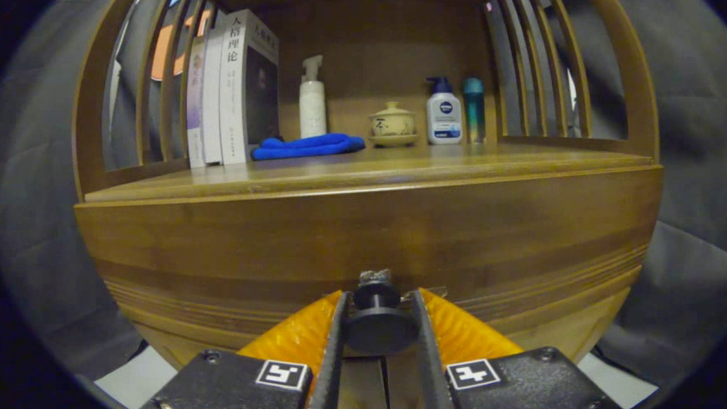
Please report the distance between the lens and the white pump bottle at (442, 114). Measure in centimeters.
Roughly 42.0 cm.
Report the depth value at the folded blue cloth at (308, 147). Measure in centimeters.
Close to 33.5 cm.
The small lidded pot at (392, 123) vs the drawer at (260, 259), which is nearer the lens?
It's the drawer.
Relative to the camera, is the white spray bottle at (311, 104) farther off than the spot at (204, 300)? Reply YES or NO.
YES.
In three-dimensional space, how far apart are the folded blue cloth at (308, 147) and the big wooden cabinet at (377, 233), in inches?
~9.3 in
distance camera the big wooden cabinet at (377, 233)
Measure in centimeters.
13.6 cm or so.
